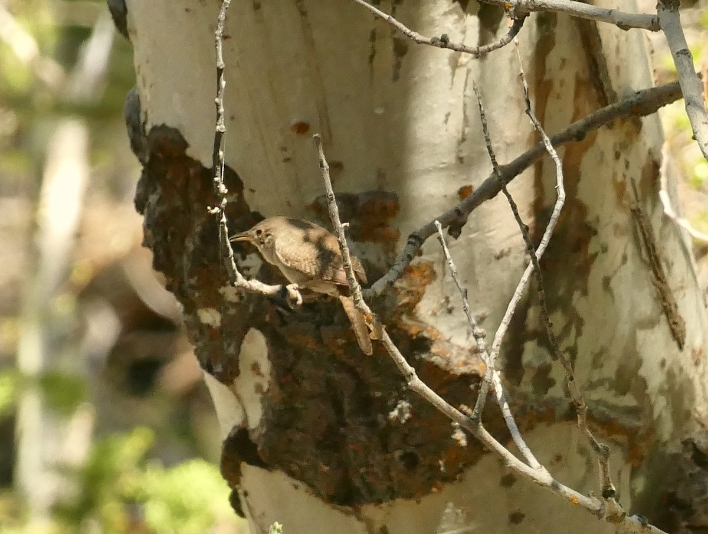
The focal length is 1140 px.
Between the white aspen trunk at x=52, y=334 and the vertical twig at x=484, y=356, what's the distance? Answer in a sentence.
A string stretched from the white aspen trunk at x=52, y=334 to the vertical twig at x=484, y=356 would measure 180.0cm.

How much further from the camera does the white aspen trunk at x=52, y=334 appear to be than the spot at x=607, y=429? Answer in a sentence.
The depth of the white aspen trunk at x=52, y=334 exceeds that of the spot at x=607, y=429 by 154.3cm.

Along the viewing direction, how far away is the curved branch at x=521, y=164? Answer in a sentence.
The distance from the camera to the curved branch at x=521, y=164 is 72.8cm.

